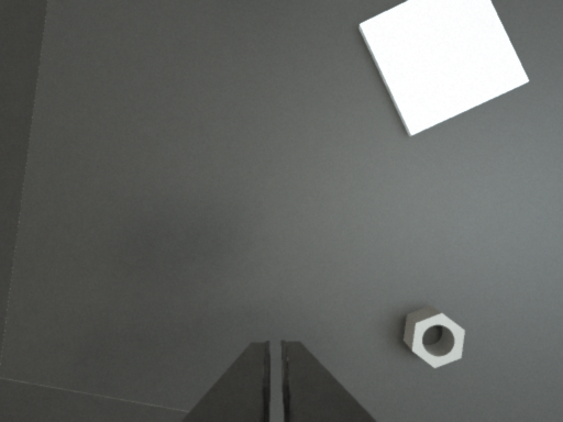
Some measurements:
In which lateral direction, left or right, does pixel [559, 117] sit relative to the gripper?
Options: left | right
Answer: right
In which lateral direction, left or right, does the tile sit relative to the gripper?
Options: right | left
Answer: right
In which lateral direction, left or right, does the nut sit relative to the gripper?
Options: right | left
Answer: right
